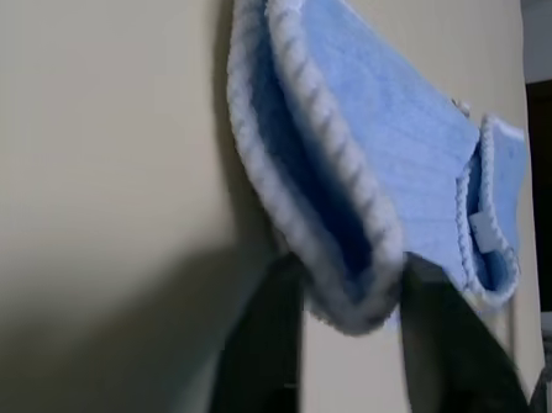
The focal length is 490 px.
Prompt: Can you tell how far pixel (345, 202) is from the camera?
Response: That's 11.2 centimetres.

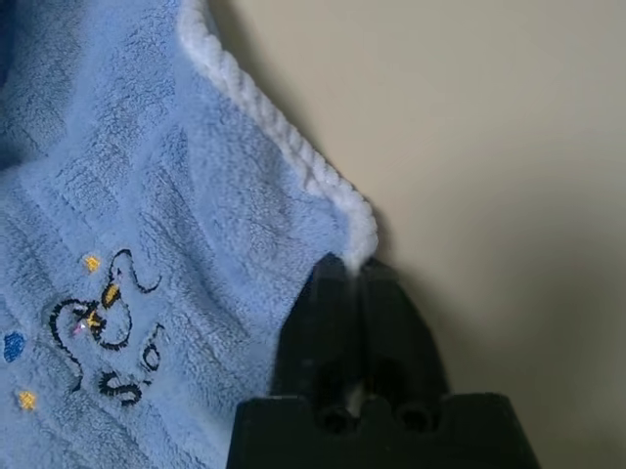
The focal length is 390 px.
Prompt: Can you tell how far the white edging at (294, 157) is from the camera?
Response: That's 12.7 centimetres.

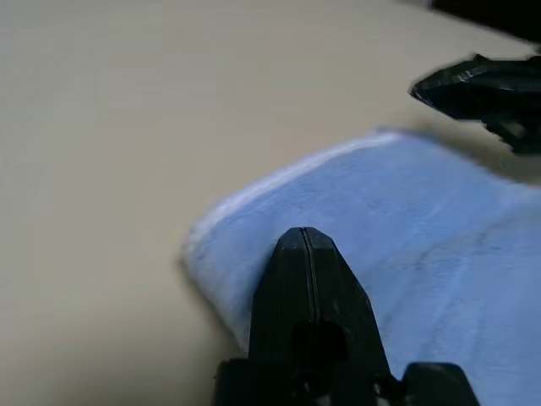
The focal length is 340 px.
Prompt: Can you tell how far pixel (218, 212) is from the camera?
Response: That's 13.5 centimetres.

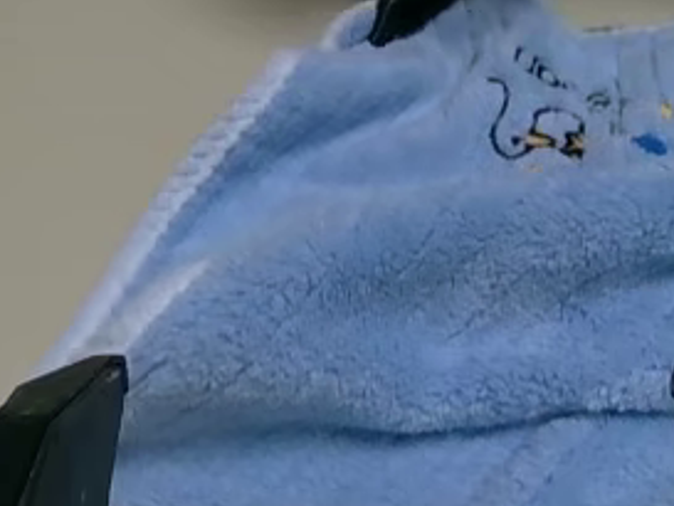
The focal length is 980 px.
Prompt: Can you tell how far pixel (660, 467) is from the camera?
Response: That's 23.1 centimetres.

